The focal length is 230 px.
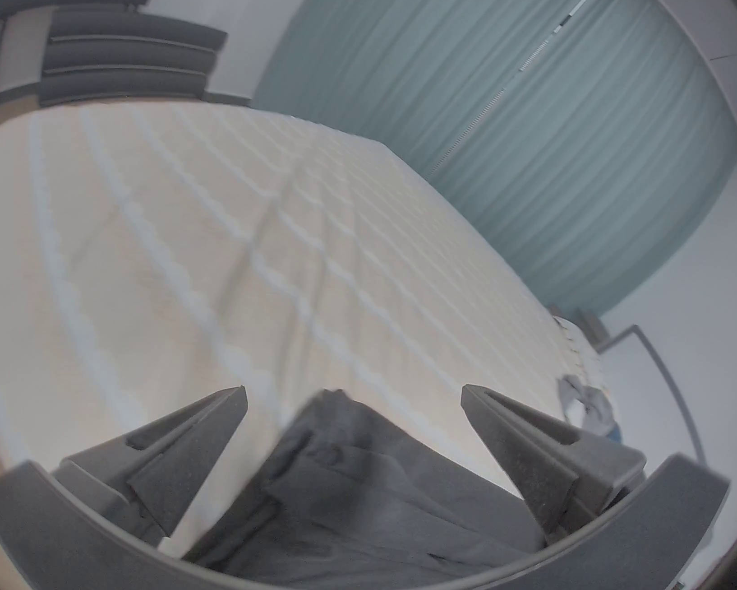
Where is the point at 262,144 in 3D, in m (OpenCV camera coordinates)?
(-0.185, -0.263, 0.339)

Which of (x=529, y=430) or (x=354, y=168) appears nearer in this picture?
(x=529, y=430)

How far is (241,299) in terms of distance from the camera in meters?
0.169

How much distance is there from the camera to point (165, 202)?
0.536 feet

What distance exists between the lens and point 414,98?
3.859ft

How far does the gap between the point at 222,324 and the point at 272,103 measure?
214.9 centimetres

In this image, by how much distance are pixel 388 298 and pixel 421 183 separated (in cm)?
94.7

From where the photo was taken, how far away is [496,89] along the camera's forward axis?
3.238ft

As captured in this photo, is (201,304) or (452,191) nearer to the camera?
(201,304)

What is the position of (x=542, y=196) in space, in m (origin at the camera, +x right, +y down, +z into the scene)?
(1.104, -0.590, 1.203)

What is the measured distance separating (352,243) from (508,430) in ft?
0.944

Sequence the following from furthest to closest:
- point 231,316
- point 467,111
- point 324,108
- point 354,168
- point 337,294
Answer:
1. point 324,108
2. point 467,111
3. point 354,168
4. point 337,294
5. point 231,316

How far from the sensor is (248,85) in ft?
4.334

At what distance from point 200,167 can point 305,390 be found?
27.8cm

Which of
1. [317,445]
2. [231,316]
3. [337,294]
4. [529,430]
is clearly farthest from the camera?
[337,294]

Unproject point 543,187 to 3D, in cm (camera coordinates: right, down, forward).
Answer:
(110.1, -64.2, 117.4)

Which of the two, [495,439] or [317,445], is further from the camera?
[317,445]

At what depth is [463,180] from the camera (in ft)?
4.391

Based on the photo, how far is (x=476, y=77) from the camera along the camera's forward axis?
98.7cm

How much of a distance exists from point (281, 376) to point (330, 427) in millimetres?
50

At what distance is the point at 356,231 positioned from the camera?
1.124 ft

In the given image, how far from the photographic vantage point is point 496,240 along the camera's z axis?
1447 mm

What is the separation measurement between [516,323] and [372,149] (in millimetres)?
851
